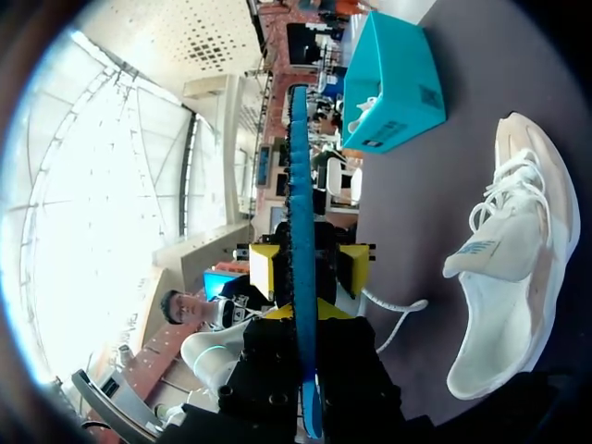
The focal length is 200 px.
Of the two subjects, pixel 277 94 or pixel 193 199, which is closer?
pixel 277 94

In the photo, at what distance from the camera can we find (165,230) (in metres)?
6.092

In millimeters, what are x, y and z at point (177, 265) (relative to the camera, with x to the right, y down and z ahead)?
(-4868, 1384, 5868)

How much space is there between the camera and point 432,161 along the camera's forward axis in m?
0.329

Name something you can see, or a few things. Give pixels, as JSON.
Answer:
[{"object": "insole", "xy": [301, 185]}]

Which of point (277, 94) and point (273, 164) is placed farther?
point (273, 164)

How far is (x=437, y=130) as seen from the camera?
29.5 cm

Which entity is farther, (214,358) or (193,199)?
(193,199)

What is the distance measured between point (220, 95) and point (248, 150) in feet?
8.521

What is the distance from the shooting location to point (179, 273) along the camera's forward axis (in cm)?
587.3

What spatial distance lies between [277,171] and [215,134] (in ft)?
9.676

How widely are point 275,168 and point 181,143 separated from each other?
4158mm

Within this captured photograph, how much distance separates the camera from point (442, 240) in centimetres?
29.8

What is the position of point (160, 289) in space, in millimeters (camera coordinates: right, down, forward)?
(-4936, 2043, 4815)

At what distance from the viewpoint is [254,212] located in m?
7.582

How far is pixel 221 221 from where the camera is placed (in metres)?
7.713

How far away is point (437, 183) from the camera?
0.315 m

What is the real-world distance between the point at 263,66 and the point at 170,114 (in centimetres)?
400.0
